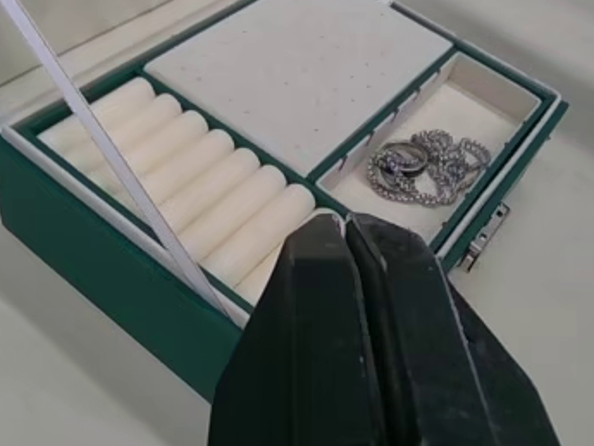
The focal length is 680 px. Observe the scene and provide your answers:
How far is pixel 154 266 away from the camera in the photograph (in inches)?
9.51

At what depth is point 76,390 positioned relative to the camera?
26.5cm

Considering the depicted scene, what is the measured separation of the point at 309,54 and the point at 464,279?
13.9cm

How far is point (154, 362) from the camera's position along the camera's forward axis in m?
0.279

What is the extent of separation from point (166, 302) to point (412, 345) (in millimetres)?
194

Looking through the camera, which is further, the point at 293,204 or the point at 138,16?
the point at 138,16

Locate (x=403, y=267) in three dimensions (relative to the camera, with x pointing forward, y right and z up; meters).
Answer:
(0.076, 0.012, -0.005)

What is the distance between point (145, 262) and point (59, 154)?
2.27 inches

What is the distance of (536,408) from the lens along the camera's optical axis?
0.066m

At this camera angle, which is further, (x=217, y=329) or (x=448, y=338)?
(x=217, y=329)

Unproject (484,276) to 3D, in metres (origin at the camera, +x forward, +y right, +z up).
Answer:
(0.355, 0.097, -0.027)

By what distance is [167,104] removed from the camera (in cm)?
28.8

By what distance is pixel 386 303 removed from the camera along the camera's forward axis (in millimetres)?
71

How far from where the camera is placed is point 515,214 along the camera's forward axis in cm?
38.4

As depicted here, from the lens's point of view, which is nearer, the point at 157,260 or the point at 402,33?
the point at 157,260

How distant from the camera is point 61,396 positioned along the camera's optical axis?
26.1cm

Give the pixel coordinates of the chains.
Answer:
(427,166)

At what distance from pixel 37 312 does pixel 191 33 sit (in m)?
0.145
